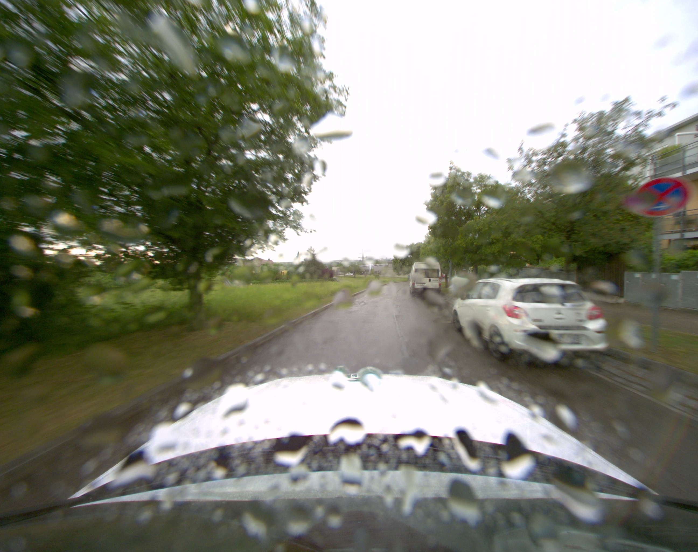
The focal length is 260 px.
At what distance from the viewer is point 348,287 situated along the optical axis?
84.6 ft

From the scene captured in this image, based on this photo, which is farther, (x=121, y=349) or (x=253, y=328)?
(x=253, y=328)

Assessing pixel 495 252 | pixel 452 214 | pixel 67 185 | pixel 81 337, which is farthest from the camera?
pixel 452 214

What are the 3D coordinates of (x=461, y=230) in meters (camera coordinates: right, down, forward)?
(5.32, -2.12, 12.92)

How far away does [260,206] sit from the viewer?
7.05 metres

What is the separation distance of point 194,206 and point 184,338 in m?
2.89

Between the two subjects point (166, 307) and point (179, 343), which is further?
point (166, 307)

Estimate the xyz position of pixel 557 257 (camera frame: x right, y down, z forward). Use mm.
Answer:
(14898, -1240, 19105)

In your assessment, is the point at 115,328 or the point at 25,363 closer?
the point at 25,363

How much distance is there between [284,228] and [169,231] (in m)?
4.32

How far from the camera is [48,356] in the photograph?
4583 mm

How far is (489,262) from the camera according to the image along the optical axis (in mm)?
12411

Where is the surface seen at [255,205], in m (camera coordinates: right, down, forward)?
(-2.50, -1.74, 6.67)

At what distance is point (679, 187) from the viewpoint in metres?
3.91

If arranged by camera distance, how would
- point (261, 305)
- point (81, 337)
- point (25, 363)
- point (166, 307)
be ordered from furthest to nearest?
point (261, 305) > point (166, 307) > point (81, 337) > point (25, 363)

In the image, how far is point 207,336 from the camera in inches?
238

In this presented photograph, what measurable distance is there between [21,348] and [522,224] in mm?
11612

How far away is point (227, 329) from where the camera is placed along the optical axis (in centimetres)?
669

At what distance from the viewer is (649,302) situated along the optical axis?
9.84m

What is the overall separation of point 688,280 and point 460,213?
26.3 ft

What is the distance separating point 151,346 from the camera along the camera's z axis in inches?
208

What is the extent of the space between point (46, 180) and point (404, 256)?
215 ft

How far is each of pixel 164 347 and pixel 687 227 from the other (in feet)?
67.5
